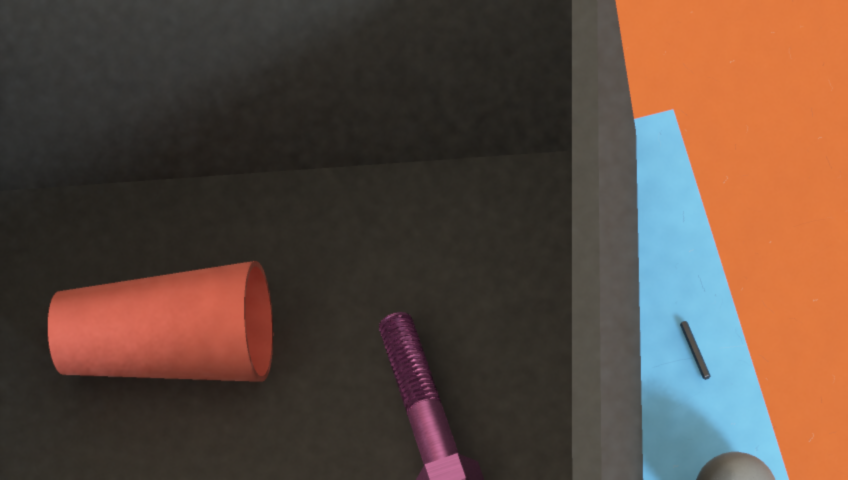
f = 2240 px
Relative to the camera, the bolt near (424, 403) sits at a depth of 1.20m.
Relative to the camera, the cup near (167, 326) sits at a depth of 1.22m.
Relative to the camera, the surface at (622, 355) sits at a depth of 1.10m.
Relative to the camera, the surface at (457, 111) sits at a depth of 1.28m.
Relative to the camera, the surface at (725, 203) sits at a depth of 2.04m.
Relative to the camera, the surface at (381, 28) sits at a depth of 1.22m.
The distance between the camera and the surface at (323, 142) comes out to 1.31m.
